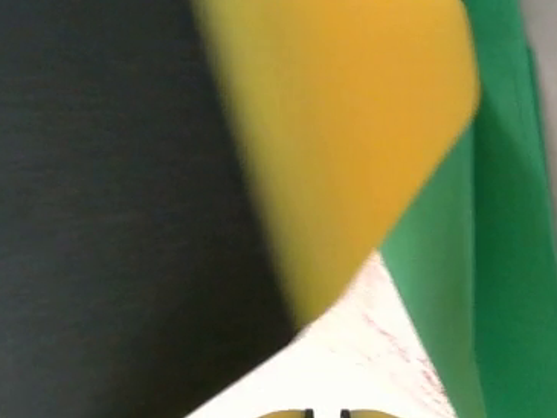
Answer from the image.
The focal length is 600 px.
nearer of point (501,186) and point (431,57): point (431,57)
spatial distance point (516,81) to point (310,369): 9 cm
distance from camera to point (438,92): 7 cm
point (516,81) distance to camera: 9 cm
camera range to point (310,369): 15 cm
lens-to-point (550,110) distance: 9 cm
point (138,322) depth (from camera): 5 cm
